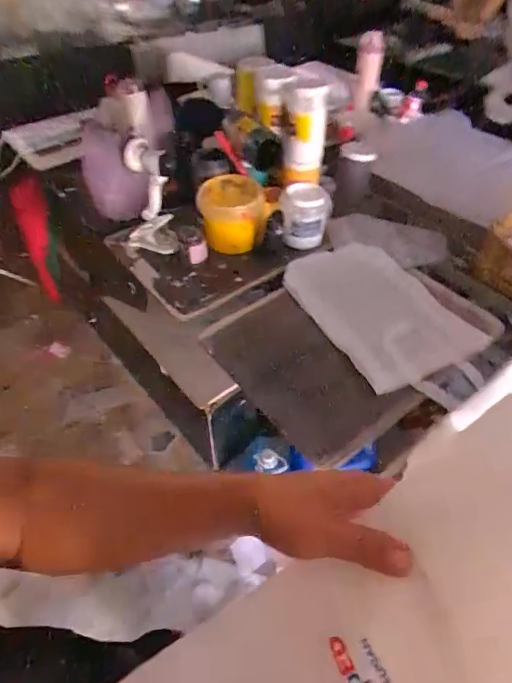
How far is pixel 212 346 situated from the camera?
958 millimetres

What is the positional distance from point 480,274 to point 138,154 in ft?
2.893

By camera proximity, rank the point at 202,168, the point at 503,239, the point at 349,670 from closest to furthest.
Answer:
the point at 349,670 → the point at 503,239 → the point at 202,168

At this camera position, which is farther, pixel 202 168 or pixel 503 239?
pixel 202 168

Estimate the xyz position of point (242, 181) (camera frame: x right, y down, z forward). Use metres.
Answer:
(-0.036, -0.406, 1.099)

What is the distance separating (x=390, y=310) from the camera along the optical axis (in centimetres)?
105.4

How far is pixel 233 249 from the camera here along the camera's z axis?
1.117 meters

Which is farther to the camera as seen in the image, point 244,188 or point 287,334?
point 244,188

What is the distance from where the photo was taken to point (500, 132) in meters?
2.161

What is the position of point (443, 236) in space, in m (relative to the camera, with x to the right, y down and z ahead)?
(0.493, -0.276, 1.137)

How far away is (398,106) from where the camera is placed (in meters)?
1.734

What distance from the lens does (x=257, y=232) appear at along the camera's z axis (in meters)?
1.071

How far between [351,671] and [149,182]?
999 millimetres

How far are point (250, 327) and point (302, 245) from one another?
1.063 feet

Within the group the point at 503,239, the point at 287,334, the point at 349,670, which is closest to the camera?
the point at 349,670

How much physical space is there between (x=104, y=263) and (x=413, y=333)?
842 millimetres

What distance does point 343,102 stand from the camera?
158.1 centimetres

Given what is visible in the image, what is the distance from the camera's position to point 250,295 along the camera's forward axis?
1076 millimetres

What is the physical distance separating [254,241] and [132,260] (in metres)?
0.327

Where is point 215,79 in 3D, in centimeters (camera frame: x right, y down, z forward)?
(-12.0, -78.2, 129.4)

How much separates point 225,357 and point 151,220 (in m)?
0.429

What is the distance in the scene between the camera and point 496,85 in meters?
2.012
